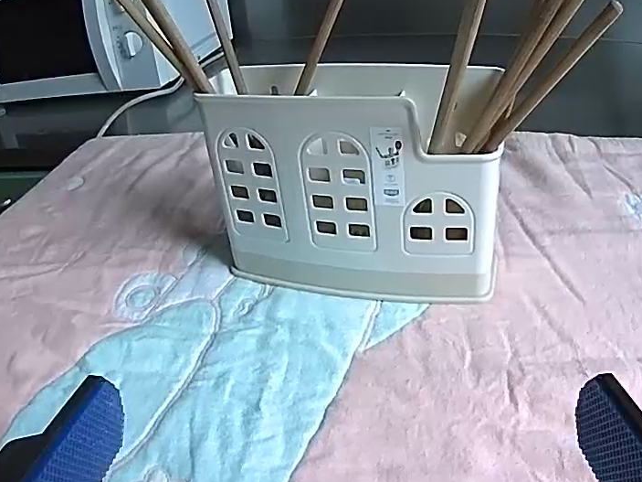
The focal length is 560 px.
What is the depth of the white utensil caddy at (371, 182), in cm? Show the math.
Physical size ≈ 18.7 cm
Edge pixels: (215, 182), (498, 182)
Size in the image = 498 - 215 = 283 px
Distance = focal length × physical size / size in the image = 560 × 18.7 / 283 = 37.0 cm
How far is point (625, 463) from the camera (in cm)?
8.7
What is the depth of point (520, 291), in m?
0.373
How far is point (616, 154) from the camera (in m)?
0.532
